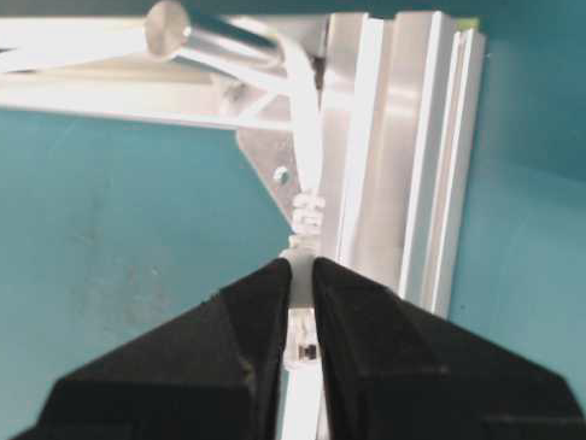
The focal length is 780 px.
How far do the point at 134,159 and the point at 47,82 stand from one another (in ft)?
0.13

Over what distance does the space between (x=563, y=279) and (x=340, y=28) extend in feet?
0.27

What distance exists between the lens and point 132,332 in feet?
0.90

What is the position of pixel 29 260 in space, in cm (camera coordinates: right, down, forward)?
(-10.4, 1.6, 30.8)

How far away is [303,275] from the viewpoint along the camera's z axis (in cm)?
16.0

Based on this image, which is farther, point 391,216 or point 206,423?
point 391,216

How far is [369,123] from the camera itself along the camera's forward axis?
19.0cm

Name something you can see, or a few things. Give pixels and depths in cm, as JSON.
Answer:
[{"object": "corner pin", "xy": [201, 31], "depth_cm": 15.9}]

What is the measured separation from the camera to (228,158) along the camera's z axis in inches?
9.83

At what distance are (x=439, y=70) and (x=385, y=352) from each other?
0.337 feet

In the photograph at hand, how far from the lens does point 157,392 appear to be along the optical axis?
0.265 ft

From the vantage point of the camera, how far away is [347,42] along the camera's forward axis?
190 mm

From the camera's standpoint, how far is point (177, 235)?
26.2 centimetres

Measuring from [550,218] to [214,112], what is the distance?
9.2cm

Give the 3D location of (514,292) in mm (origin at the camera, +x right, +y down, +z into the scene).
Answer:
(55, 18, 196)

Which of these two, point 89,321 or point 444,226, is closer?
point 444,226

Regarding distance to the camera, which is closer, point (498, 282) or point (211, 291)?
point (498, 282)

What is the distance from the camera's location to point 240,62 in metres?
0.17
